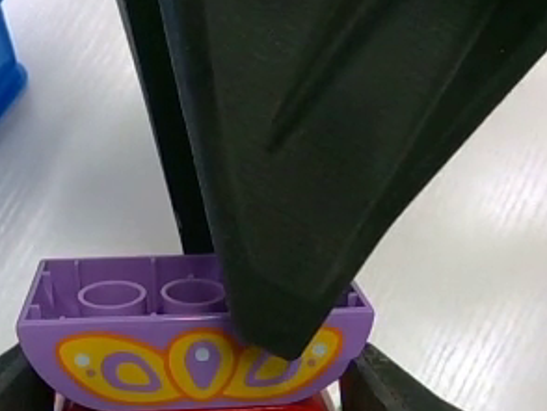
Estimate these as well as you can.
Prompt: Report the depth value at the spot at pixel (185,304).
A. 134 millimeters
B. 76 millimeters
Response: A

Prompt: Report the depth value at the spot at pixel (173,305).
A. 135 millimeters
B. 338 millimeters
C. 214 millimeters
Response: A

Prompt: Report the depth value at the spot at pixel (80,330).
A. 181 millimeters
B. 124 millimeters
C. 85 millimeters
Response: B

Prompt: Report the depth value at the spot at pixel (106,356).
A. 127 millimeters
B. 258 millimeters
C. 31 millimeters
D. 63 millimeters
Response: A

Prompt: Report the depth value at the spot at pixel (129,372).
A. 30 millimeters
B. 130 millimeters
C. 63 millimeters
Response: B

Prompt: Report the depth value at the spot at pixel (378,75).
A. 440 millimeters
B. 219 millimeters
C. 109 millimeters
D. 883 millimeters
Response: C

